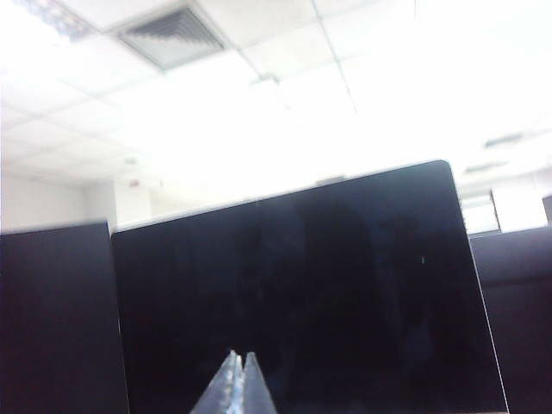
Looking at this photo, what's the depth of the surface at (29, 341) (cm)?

71.7

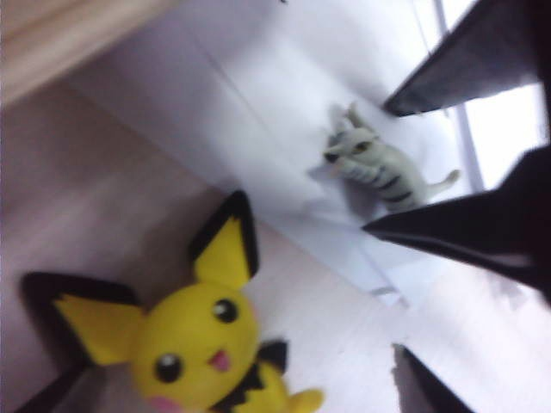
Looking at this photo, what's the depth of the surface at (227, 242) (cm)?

10.9

